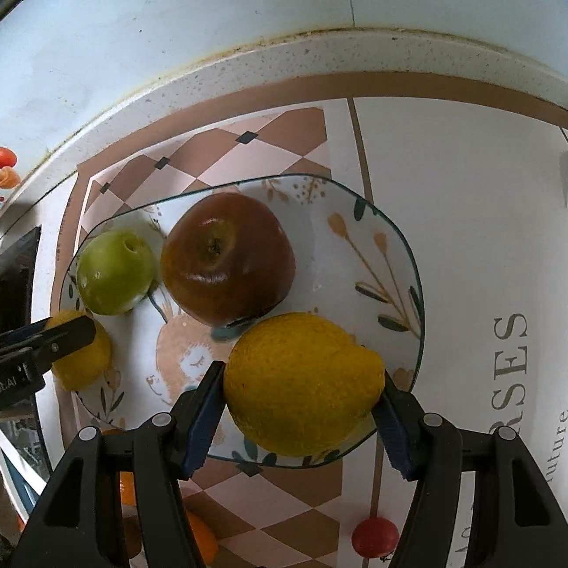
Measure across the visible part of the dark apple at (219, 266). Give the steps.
Actual size: about 5.8 cm
Edge pixels: (174, 300), (279, 222)
Apparent size = sqrt((279 - 174)^2 + (300 - 222)^2) = 131 px
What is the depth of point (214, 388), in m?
0.091
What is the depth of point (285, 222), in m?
0.151
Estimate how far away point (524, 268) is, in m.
0.128
